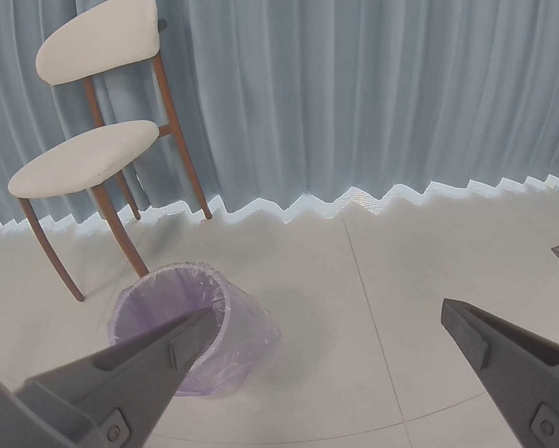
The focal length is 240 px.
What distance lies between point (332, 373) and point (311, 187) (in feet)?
2.171

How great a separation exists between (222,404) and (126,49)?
920 mm

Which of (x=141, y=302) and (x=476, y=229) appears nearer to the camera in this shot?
(x=141, y=302)

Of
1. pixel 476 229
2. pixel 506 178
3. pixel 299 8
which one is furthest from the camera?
pixel 506 178

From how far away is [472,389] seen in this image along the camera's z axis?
39.0cm

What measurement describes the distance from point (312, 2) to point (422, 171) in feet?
2.396

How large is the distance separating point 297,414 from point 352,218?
660mm

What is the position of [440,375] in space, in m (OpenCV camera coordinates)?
(0.343, 0.360, 0.439)

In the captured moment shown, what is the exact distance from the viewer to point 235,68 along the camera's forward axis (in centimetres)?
69.8

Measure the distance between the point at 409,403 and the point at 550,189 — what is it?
4.424 ft

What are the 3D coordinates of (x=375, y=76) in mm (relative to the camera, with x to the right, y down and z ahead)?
(291, -468, 652)

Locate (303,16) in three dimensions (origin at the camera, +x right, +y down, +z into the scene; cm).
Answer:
(4.3, -60.1, 56.6)

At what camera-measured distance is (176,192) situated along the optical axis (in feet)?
3.392

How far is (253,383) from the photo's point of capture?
520 mm

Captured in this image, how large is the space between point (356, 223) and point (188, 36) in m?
0.829

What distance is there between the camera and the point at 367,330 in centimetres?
57.1

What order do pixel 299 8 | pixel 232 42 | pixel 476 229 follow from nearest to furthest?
pixel 299 8 → pixel 232 42 → pixel 476 229

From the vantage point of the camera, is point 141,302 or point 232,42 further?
point 232,42

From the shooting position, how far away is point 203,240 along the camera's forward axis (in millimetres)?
911

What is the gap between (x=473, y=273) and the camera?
61.1 cm

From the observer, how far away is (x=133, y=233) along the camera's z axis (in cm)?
98.7

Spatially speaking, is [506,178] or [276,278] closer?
[276,278]

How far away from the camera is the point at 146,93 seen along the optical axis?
78.1 centimetres
